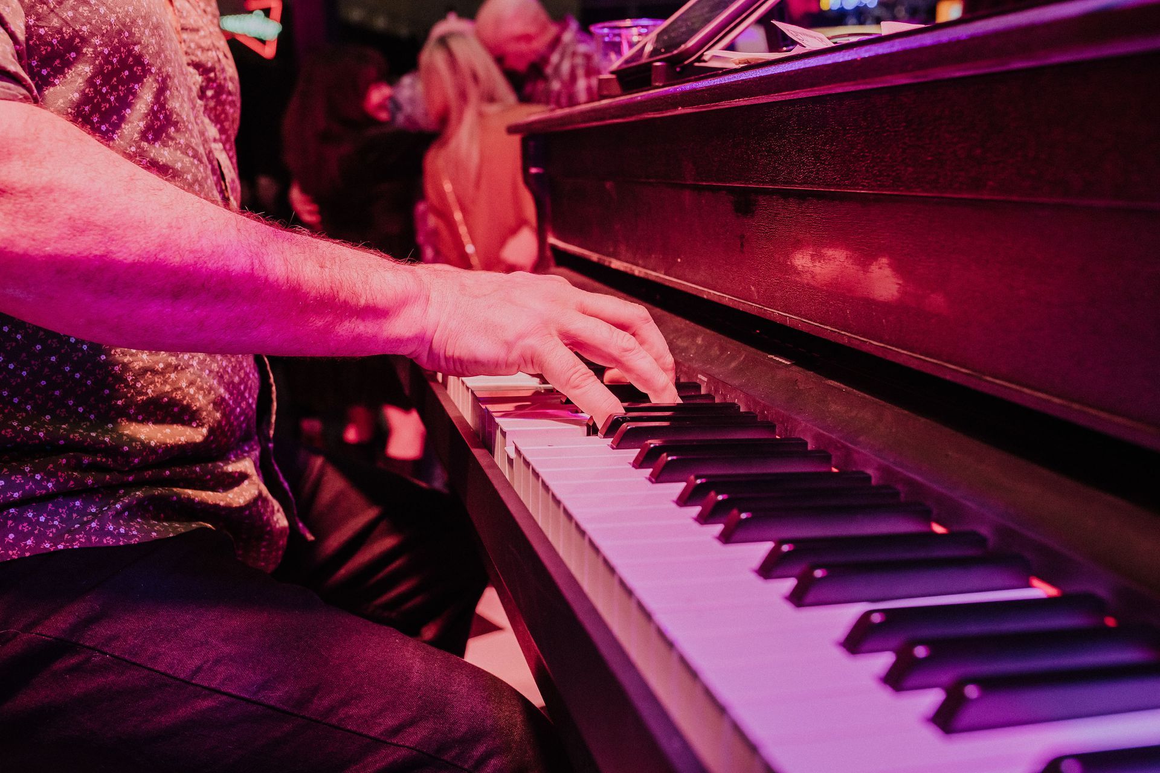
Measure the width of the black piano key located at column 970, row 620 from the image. approx. 1.1 centimeters
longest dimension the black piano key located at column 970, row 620 approx. 9.0 centimeters
